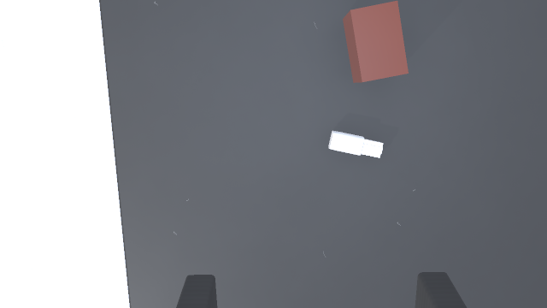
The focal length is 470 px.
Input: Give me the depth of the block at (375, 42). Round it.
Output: 0.32 m or so.
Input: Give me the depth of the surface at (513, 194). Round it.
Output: 0.37 m or so.
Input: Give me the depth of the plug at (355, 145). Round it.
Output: 0.36 m or so.
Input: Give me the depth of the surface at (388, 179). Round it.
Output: 0.37 m or so.
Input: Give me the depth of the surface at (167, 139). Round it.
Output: 0.37 m or so.
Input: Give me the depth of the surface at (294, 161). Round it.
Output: 0.37 m or so.
